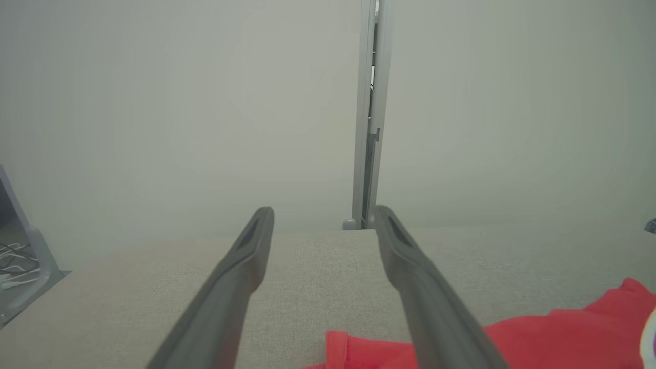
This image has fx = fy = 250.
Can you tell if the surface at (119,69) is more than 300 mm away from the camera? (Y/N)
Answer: Y.
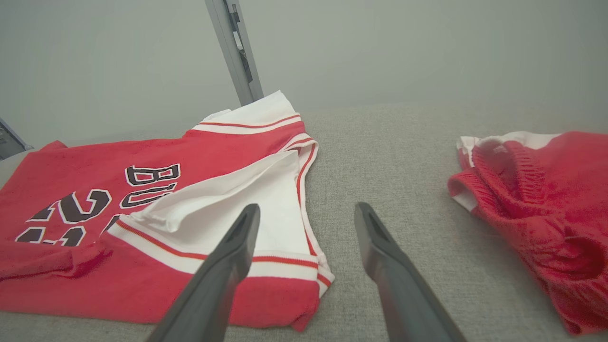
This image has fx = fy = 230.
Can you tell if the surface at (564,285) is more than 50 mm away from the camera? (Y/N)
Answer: Y.
